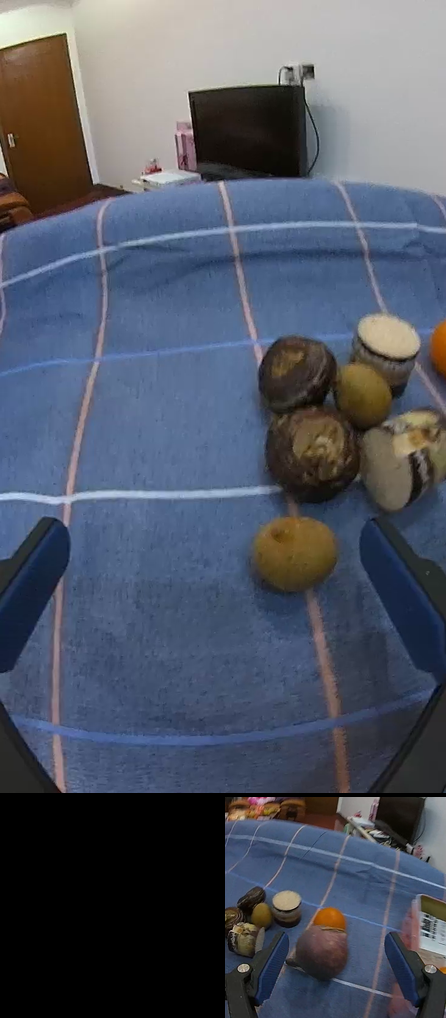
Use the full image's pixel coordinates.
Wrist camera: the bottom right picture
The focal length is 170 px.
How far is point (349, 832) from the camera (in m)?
2.30
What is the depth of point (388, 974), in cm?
15.6
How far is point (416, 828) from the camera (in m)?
1.28
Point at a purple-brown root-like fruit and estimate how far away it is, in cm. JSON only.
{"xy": [323, 952], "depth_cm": 12.4}
